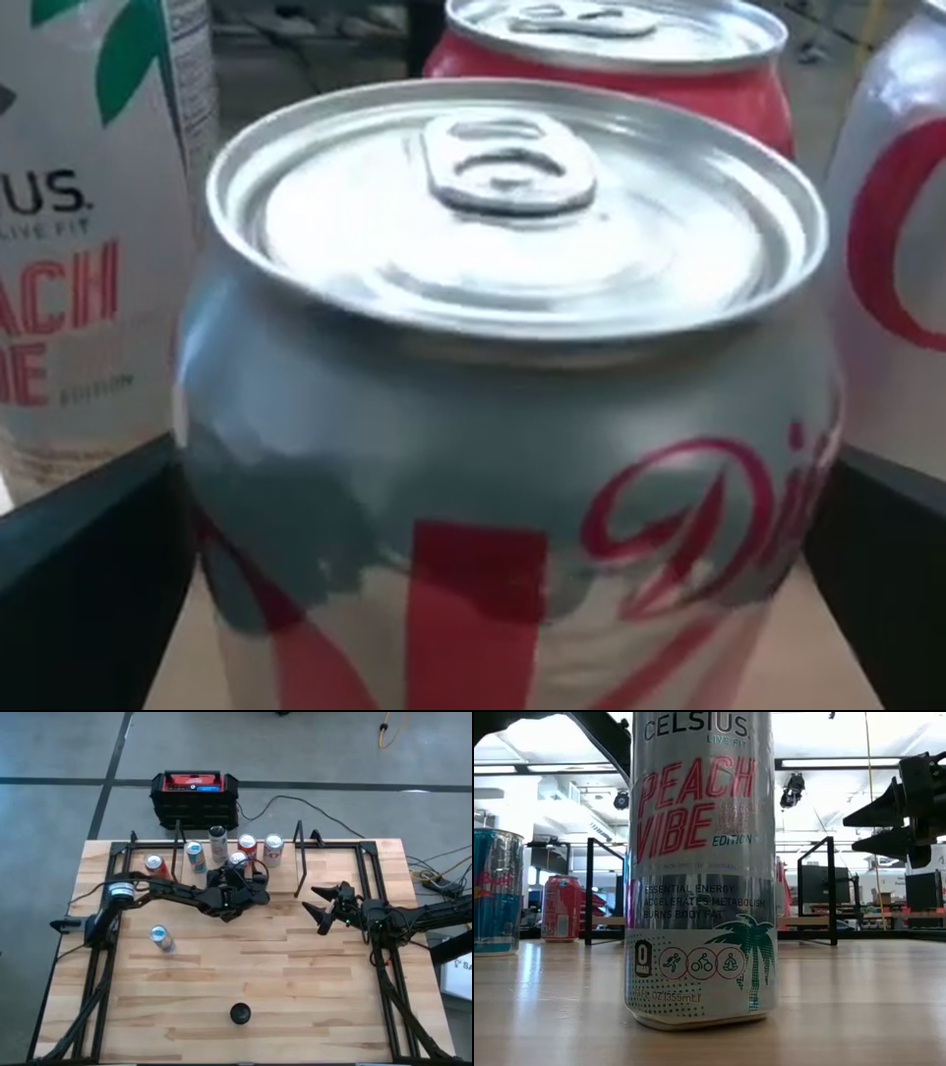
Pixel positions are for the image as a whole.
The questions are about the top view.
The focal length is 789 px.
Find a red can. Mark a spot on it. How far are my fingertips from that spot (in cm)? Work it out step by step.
Where the fingertips would meet: pixel (502, 467), depth ≈ 11.0 cm
Red can: pixel (616, 42), depth ≈ 11.5 cm
Forward = object depth - fingertip depth = 11.5 - 11.0 = 0.5 cm
Right of the fingertips ≈ 1.7 cm
Down from the fingertips ≈ -6.1 cm
Total distance = sqrt(forward^2 + right^2 + down^2) = sqrt(0.5^2 + 1.7^2 + (-6.1)^2) = 6.4 cm
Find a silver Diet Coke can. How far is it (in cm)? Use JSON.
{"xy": [508, 407], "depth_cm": 6.3}
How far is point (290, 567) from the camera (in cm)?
7.1
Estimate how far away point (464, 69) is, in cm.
11.8
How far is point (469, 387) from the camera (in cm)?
6.4
